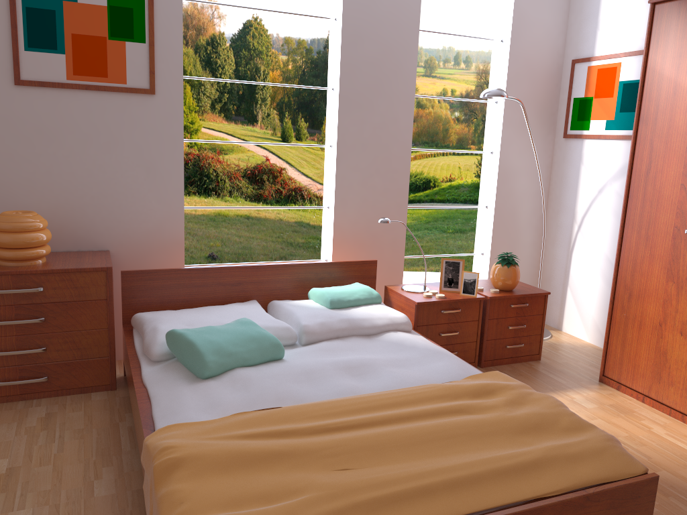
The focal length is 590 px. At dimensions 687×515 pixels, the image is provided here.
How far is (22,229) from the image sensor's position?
2684 millimetres

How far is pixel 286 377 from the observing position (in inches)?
92.8

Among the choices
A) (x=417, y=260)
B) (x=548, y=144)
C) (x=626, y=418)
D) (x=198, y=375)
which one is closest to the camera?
(x=198, y=375)

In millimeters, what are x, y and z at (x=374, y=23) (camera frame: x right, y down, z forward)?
(183, -1374, 3495)

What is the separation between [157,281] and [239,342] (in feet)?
2.66

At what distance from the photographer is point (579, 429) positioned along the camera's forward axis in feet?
6.61

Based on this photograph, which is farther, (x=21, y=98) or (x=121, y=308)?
(x=121, y=308)

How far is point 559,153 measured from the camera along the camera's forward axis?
13.6ft

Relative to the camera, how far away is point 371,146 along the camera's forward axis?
143 inches

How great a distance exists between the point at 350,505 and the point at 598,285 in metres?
2.89

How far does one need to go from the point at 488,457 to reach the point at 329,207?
7.13ft

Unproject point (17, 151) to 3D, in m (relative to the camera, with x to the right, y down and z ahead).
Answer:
(-1.59, -0.52, 2.91)

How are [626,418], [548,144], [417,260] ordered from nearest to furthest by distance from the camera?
[626,418]
[548,144]
[417,260]

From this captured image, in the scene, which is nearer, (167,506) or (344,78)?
(167,506)

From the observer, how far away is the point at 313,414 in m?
2.01

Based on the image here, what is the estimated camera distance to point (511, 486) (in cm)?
169

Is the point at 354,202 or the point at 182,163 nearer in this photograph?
the point at 182,163

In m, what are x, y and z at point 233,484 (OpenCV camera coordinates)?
(-0.30, 0.62, 1.62)

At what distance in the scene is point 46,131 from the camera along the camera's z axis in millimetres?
2939

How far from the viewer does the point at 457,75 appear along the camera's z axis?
5702 mm

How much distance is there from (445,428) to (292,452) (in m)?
0.52

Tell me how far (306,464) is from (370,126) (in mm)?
2358

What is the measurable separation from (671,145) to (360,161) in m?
1.67
